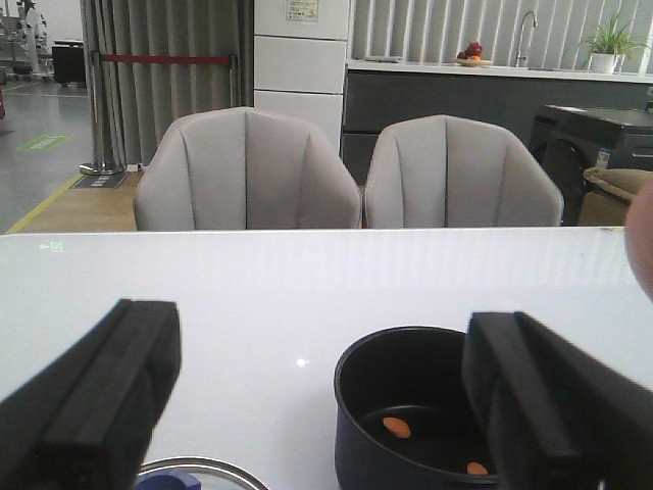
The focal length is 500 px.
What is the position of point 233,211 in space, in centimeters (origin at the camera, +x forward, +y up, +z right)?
(117.0, 2.4, -22.1)

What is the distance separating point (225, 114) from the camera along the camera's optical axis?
1167 mm

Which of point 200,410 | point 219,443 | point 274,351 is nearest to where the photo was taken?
point 219,443

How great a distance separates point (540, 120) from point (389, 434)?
7.398ft

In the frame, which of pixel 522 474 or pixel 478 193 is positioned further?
pixel 478 193

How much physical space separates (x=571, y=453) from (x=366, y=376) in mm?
391

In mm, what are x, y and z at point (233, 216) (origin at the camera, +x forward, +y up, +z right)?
(1171, 13, -221)

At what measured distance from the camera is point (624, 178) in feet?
5.816

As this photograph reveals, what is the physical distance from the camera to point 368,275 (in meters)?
0.765

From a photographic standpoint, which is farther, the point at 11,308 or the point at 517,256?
the point at 517,256

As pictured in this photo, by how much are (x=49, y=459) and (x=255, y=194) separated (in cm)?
112.3

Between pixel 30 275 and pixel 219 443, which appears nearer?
pixel 219 443

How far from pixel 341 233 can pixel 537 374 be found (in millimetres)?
830

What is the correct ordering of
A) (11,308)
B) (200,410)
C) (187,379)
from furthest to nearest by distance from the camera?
1. (11,308)
2. (187,379)
3. (200,410)

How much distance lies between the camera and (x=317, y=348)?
1.890 feet

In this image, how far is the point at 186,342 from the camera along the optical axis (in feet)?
1.876

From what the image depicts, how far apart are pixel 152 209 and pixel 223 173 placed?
196 millimetres

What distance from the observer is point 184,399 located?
19.04 inches

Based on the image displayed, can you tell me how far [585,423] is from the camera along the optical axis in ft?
0.261

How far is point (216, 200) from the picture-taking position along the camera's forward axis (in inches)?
45.13

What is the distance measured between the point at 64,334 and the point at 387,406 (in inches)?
14.68

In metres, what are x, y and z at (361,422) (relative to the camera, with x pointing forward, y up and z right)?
(0.460, -0.182, 0.031)

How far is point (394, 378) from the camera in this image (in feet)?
1.547
